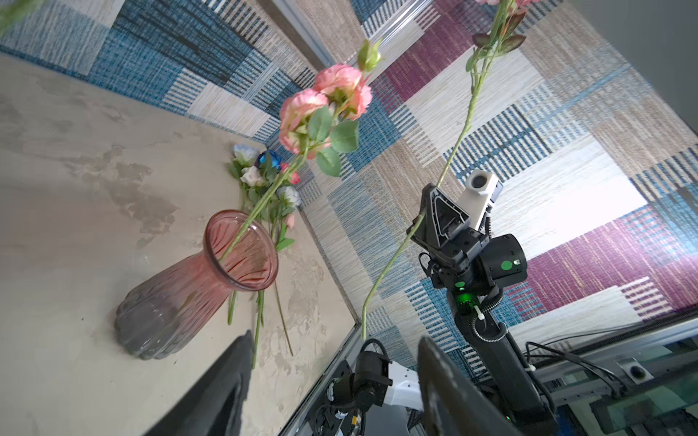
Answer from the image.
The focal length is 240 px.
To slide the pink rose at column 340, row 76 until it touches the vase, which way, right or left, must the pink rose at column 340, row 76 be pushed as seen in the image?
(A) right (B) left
B
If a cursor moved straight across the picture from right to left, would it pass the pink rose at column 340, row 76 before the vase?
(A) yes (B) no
A
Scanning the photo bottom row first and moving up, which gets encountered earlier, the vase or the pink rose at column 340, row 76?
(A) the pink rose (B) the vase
B
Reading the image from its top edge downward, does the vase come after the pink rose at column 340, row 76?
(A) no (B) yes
B
